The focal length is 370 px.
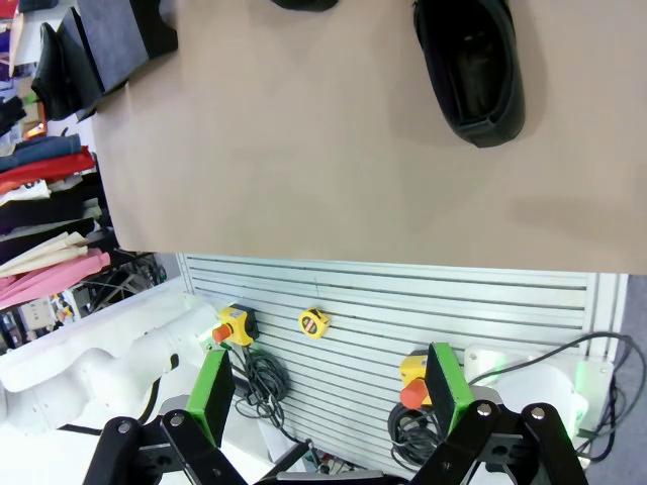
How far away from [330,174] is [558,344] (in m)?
0.405

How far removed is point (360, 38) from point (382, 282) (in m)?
0.389

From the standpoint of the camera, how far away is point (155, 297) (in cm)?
196.4

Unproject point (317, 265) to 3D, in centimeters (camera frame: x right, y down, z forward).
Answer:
(-1.0, 2.6, 69.2)

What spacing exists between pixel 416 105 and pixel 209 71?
0.336 metres

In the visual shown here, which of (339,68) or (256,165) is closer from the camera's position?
(339,68)

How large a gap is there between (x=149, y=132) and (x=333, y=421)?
776 mm

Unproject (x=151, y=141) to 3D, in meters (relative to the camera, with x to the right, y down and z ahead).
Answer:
(-0.347, -0.221, 0.664)

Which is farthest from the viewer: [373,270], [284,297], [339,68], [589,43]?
[284,297]

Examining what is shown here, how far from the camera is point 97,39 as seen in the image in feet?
1.779

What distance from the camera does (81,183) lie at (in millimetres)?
1550

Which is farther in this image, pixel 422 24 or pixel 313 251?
pixel 313 251

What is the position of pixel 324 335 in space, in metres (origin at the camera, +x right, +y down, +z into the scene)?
(0.001, 0.174, 0.747)

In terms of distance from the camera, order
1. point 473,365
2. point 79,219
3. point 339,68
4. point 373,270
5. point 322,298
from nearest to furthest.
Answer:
point 339,68 < point 473,365 < point 373,270 < point 322,298 < point 79,219

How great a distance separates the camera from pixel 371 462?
80.3 cm

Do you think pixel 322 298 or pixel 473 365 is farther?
pixel 322 298

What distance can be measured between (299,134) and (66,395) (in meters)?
0.724

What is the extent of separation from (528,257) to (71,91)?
3.200 feet

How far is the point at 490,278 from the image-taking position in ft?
1.616

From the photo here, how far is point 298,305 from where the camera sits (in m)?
0.762

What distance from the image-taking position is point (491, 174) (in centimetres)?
32.1

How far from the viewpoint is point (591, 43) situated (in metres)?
0.217

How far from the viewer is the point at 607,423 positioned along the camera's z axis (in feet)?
1.351
